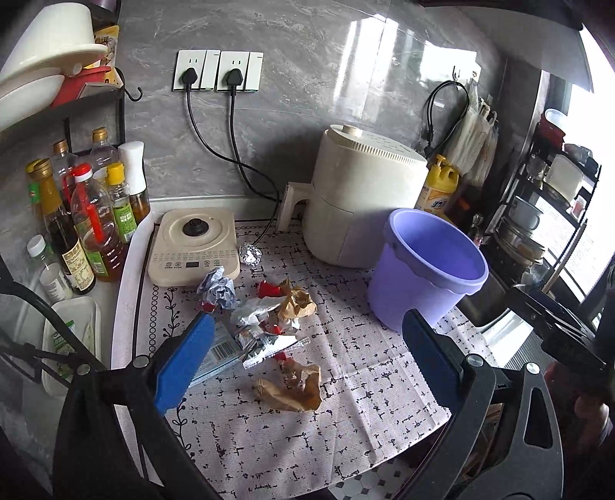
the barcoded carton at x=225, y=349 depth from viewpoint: 285mm.
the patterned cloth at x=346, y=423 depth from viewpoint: 249mm.
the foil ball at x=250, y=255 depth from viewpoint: 423mm.
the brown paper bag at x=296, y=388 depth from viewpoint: 263mm.
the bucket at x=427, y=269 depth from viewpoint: 278mm.
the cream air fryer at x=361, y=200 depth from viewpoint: 393mm.
